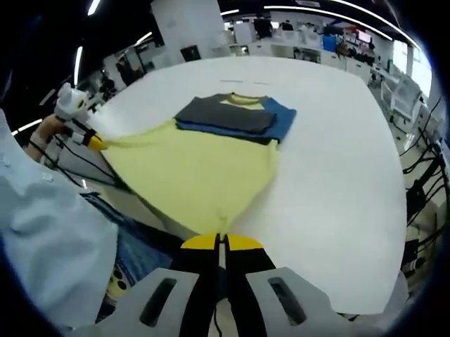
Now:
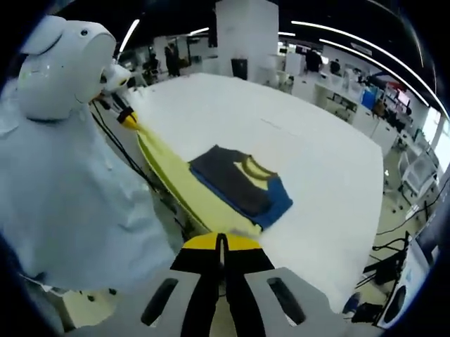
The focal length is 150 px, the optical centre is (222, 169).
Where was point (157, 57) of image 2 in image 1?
[112, 77]
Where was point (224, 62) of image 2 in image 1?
[174, 54]
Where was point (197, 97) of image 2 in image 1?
[151, 90]
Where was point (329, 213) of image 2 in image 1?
[339, 144]
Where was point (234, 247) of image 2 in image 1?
on the gripper
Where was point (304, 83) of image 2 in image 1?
[259, 48]
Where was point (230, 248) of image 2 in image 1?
on the gripper
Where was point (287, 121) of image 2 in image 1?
[249, 74]
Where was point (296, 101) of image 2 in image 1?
[257, 58]
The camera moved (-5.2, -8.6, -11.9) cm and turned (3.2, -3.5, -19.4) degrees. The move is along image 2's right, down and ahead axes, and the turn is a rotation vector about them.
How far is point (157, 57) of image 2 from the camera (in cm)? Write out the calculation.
Match in image 1: (112, 77)
Lens distortion: too large to triangulate
Depth ~ 406.0 cm
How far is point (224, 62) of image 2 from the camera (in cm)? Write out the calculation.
Match in image 1: (174, 54)
Lens distortion: too large to triangulate
Depth ~ 197.4 cm
